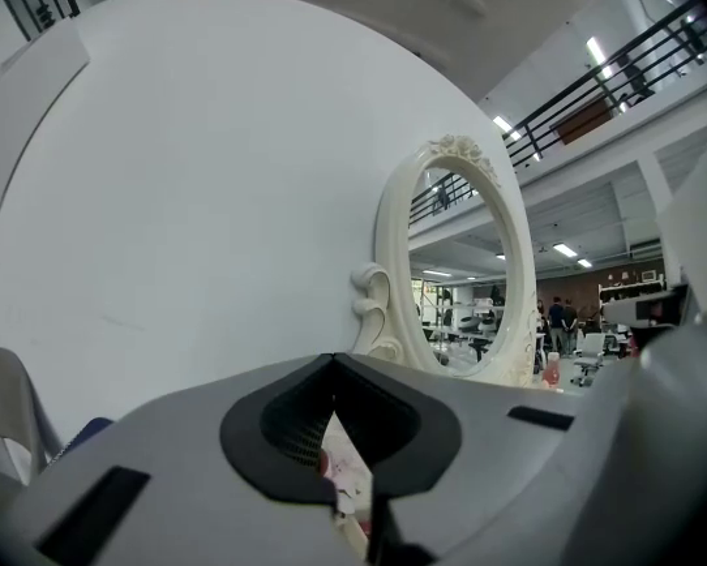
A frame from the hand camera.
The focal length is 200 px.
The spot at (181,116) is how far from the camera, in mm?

around 250 mm

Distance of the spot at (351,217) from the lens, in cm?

around 38.1 cm

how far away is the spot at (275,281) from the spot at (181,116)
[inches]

around 17.6 in

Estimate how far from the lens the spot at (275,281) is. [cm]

around 32.6 cm

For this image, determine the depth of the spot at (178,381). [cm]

around 24.9 cm

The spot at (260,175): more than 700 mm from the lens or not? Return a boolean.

false

